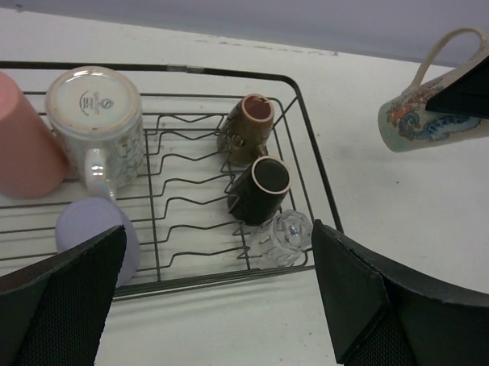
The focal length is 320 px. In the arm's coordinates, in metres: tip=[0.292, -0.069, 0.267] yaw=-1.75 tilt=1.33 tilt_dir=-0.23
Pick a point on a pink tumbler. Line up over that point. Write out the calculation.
Pink tumbler: pixel (18, 155)
Spot straight below the gripper: (177, 315)
Gap right in the image ~ -0.169 m
Gap up in the image ~ 0.124 m
Image right, in the arm's axes = (cos(yaw), sin(yaw)) = (cos(-1.75), sin(-1.75)) = (-0.178, -0.984)
Image up, in the arm's axes = (-sin(yaw), cos(yaw)) = (0.984, -0.178)
Move = gap right * image right + gap up * image up = -0.169 * (-0.178, -0.984) + 0.124 * (0.984, -0.178) = (0.152, 0.144) m
Goal = tip + move = (0.292, -0.069) + (0.152, 0.144) = (0.444, 0.075) m
Length of the move = sqrt(0.152**2 + 0.144**2) = 0.209 m
Lined up before the move (within 0.02 m)? 0.209 >= 0.02, so no
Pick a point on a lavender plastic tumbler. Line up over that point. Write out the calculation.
Lavender plastic tumbler: pixel (88, 217)
Spot straight below the gripper: (177, 315)
Gap right in the image ~ -0.089 m
Gap up in the image ~ 0.059 m
Image right, in the arm's axes = (cos(yaw), sin(yaw)) = (cos(-1.75), sin(-1.75)) = (-0.178, -0.984)
Image up, in the arm's axes = (-sin(yaw), cos(yaw)) = (0.984, -0.178)
Move = gap right * image right + gap up * image up = -0.089 * (-0.178, -0.984) + 0.059 * (0.984, -0.178) = (0.074, 0.077) m
Goal = tip + move = (0.292, -0.069) + (0.074, 0.077) = (0.366, 0.008) m
Length of the move = sqrt(0.074**2 + 0.077**2) = 0.107 m
Lined up before the move (within 0.02 m)? 0.107 >= 0.02, so no
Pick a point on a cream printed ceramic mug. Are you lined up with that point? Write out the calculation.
Cream printed ceramic mug: pixel (94, 104)
Spot straight below the gripper: (177, 315)
Gap right in the image ~ -0.103 m
Gap up in the image ~ 0.164 m
Image right, in the arm's axes = (cos(yaw), sin(yaw)) = (cos(-1.75), sin(-1.75)) = (-0.178, -0.984)
Image up, in the arm's axes = (-sin(yaw), cos(yaw)) = (0.984, -0.178)
Move = gap right * image right + gap up * image up = -0.103 * (-0.178, -0.984) + 0.164 * (0.984, -0.178) = (0.180, 0.072) m
Goal = tip + move = (0.292, -0.069) + (0.180, 0.072) = (0.472, 0.003) m
Length of the move = sqrt(0.180**2 + 0.072**2) = 0.194 m
Lined up (within 0.02 m)? 0.194 >= 0.02, so no
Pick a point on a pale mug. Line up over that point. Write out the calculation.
Pale mug: pixel (409, 126)
Spot straight below the gripper: (177, 315)
Gap right in the image ~ 0.260 m
Gap up in the image ~ 0.212 m
Image right, in the arm's axes = (cos(yaw), sin(yaw)) = (cos(-1.75), sin(-1.75)) = (-0.178, -0.984)
Image up, in the arm's axes = (-sin(yaw), cos(yaw)) = (0.984, -0.178)
Move = gap right * image right + gap up * image up = 0.260 * (-0.178, -0.984) + 0.212 * (0.984, -0.178) = (0.162, -0.294) m
Goal = tip + move = (0.292, -0.069) + (0.162, -0.294) = (0.454, -0.363) m
Length of the move = sqrt(0.162**2 + (-0.294)**2) = 0.336 m
Lined up before the move (within 0.02 m)? 0.336 >= 0.02, so no
